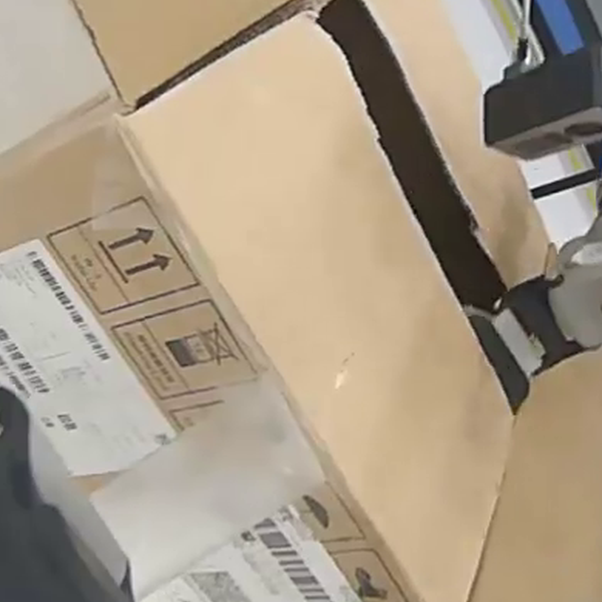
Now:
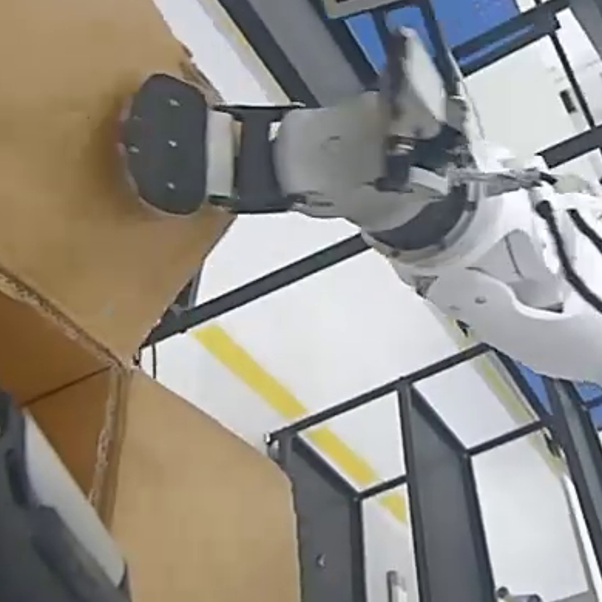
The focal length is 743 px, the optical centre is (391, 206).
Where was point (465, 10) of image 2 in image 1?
out of view
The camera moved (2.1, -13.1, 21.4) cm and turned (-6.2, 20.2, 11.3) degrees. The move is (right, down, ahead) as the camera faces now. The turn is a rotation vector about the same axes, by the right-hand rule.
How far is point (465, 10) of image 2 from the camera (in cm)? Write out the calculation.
Same point in image 1: out of view, so can't triangulate
Depth: about 309.8 cm
